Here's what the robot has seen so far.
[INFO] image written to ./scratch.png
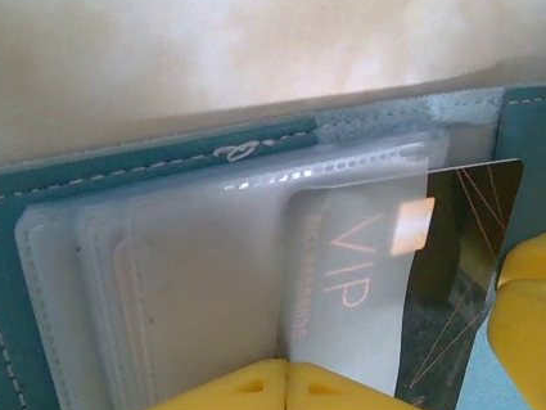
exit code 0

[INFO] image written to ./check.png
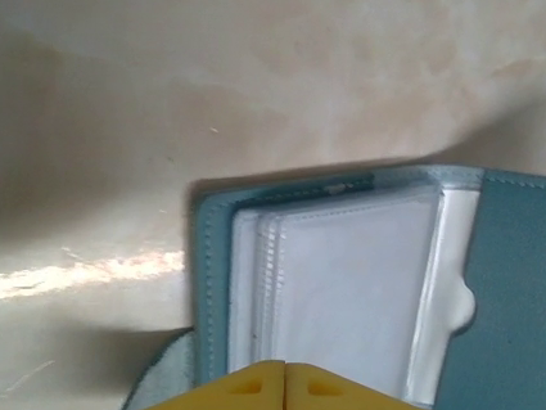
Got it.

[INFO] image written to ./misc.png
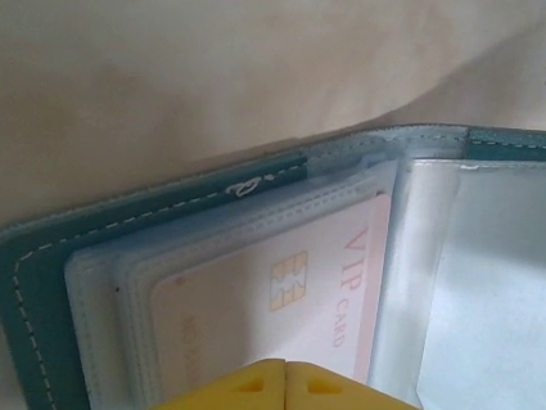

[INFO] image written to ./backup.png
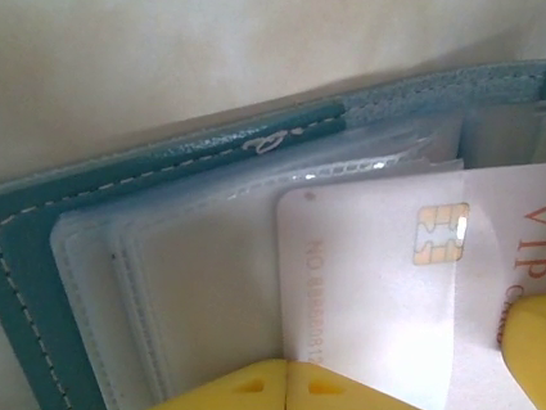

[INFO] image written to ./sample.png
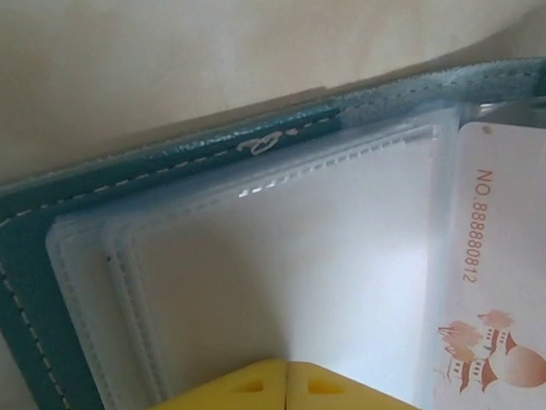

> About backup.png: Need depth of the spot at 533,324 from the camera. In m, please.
Approximately 0.086 m.
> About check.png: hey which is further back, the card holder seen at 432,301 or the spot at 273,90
The card holder seen at 432,301.
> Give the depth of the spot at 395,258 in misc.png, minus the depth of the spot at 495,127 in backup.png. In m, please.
0.031 m.
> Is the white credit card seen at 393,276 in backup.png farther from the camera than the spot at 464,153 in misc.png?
No.
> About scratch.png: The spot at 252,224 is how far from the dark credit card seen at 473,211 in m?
Approximately 0.047 m.
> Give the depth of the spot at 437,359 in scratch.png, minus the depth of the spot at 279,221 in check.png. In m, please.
-0.021 m.
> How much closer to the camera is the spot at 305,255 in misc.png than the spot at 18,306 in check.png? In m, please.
0.021 m.
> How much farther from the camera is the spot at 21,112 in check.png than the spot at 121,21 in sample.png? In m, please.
0.039 m.
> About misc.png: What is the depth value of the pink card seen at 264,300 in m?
Approximately 0.095 m.
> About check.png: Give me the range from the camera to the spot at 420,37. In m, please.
Approximately 0.148 m.
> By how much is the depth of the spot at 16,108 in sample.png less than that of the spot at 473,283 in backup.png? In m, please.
0.026 m.
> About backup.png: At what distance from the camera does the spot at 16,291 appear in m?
Approximately 0.068 m.
